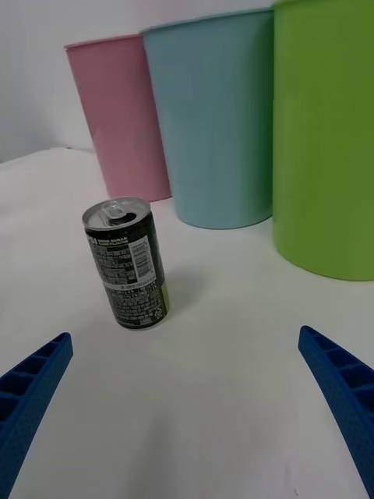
less depth (the light blue bin at x=213, y=96 vs the pink bin at x=114, y=87): the light blue bin
range to the can at x=124, y=243: 218 millimetres
the can at x=124, y=243 physical width: 49 millimetres
